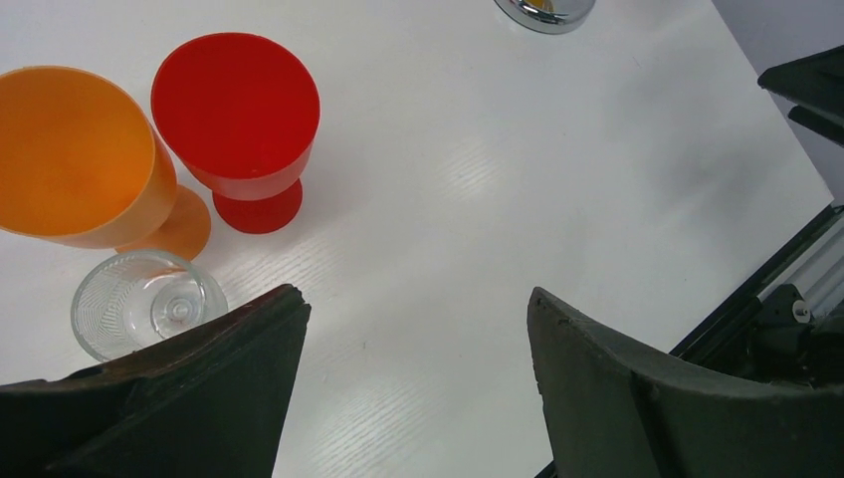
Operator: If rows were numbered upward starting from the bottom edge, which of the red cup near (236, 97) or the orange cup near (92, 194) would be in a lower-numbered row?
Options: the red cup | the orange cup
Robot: the orange cup
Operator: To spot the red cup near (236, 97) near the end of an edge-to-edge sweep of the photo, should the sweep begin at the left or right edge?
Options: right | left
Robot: right
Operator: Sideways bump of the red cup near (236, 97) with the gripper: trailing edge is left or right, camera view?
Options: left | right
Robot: right
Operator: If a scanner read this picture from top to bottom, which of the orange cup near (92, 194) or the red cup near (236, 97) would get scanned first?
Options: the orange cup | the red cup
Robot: the red cup
